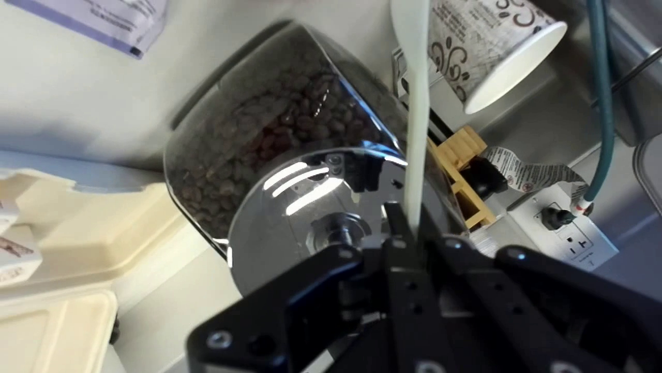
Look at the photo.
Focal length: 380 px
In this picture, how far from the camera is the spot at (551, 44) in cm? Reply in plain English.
The camera is 28.6 cm from the spot at (551, 44).
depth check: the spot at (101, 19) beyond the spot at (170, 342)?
No
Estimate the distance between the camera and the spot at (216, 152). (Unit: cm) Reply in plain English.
Roughly 22.1 cm.
